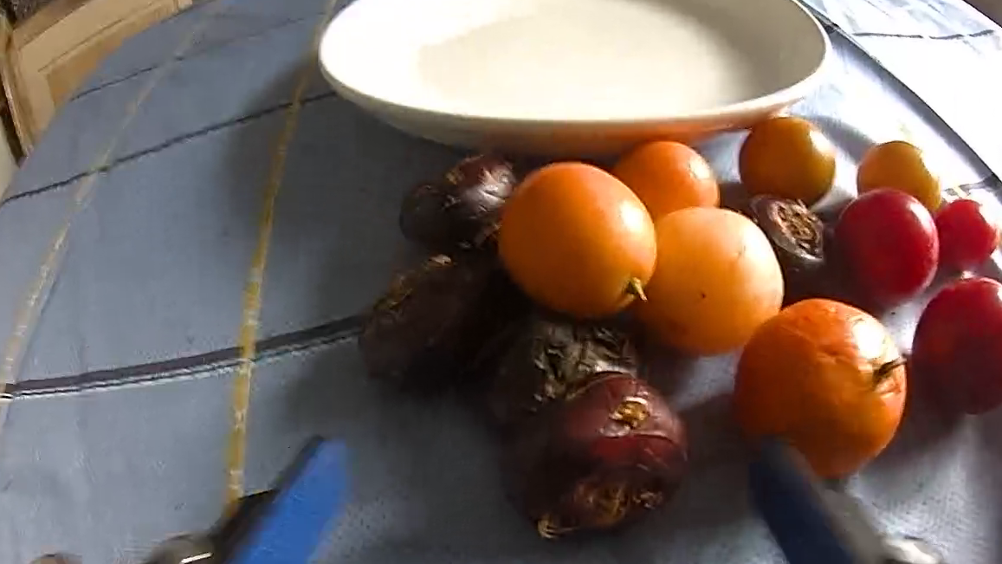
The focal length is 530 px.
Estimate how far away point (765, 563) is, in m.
0.112
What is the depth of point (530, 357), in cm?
12.1
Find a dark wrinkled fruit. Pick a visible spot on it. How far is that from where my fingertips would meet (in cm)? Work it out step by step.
Where the fingertips would meet: pixel (545, 436), depth ≈ 13.1 cm
Dark wrinkled fruit: pixel (604, 456), depth ≈ 10.0 cm
Forward = object depth − fingertip depth = 10.0 − 13.1 = -3.1 cm
Right of the fingertips ≈ 1.1 cm
Down from the fingertips ≈ -0.4 cm
Total distance = √(forward² + right² + down²) = √((-3.1)² + 1.1² + (-0.4)²) = 3.3 cm
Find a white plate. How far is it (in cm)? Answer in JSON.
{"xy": [532, 49], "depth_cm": 26.8}
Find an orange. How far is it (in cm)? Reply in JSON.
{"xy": [820, 374], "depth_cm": 10.3}
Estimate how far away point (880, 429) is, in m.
0.100
